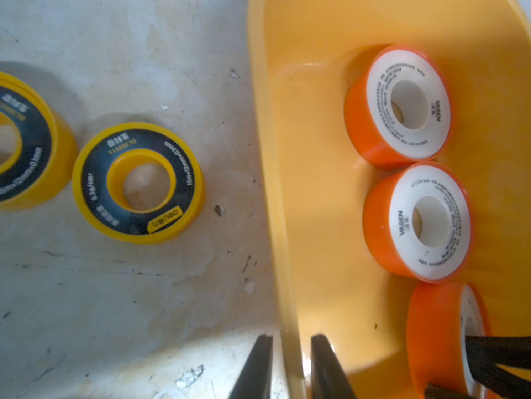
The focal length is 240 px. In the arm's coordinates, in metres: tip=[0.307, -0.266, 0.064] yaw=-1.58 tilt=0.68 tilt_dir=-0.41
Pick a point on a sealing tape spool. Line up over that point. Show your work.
Sealing tape spool: at (20, 184)
Spot straight below the gripper: (272, 313)
Gap right in the picture ≈ -0.115 m
Gap up in the picture ≈ 0.063 m
Picture right, in the arm's axes = (cos(yaw), sin(yaw)) = (cos(-1.58), sin(-1.58)) = (-0.009, -1.000)
Picture up, in the arm's axes = (-sin(yaw), cos(yaw)) = (1.000, -0.009)
Move = gap right · picture right + gap up · picture up = -0.115 · (-0.009, -1.000) + 0.063 · (1.000, -0.009) = (0.064, 0.114) m
Target = tip + move = (0.307, -0.266) + (0.064, 0.114) = (0.371, -0.152) m
Length of the move = √(0.064² + 0.114²) = 0.131 m
Already lined up (within 0.02 m)? 0.131 ≥ 0.02, so no
